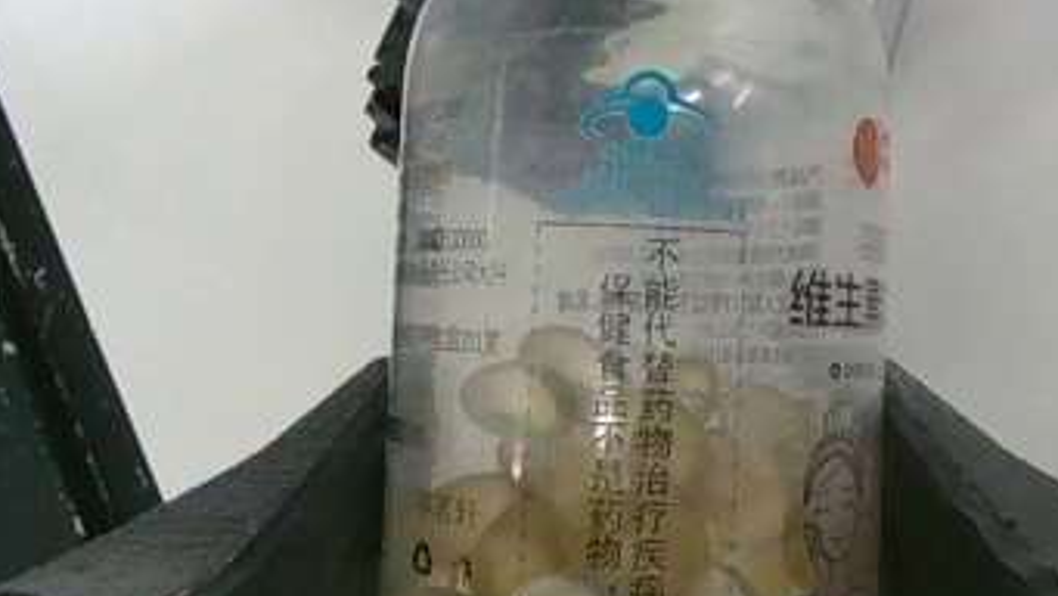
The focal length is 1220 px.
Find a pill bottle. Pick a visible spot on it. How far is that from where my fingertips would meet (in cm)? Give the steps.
Where the fingertips would meet: at (634, 384), depth ≈ 14.9 cm
Pill bottle: at (640, 355), depth ≈ 10.5 cm
Forward = object depth − fingertip depth = 10.5 − 14.9 = -4.4 cm
Right of the fingertips ≈ 0.1 cm
Down from the fingertips ≈ -0.8 cm
Straight-line distance = √(forward² + right² + down²) = √((-4.4)² + 0.1² + (-0.8)²) = 4.5 cm
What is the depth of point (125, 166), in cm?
47.3
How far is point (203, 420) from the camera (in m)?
0.429
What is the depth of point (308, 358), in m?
0.431
